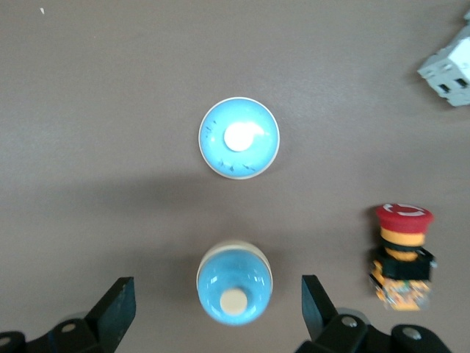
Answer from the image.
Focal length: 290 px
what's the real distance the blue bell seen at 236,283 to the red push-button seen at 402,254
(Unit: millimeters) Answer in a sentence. The segment joining the blue bell seen at 236,283 and the red push-button seen at 402,254 has a length of 124 millimeters.
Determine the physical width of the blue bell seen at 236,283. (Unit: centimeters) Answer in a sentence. The true width of the blue bell seen at 236,283 is 5.7 centimeters.
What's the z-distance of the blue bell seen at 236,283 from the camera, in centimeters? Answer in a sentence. The distance from the camera to the blue bell seen at 236,283 is 19.8 centimeters.
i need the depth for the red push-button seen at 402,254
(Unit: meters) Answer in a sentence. The distance between the lens and the red push-button seen at 402,254 is 0.207 meters.
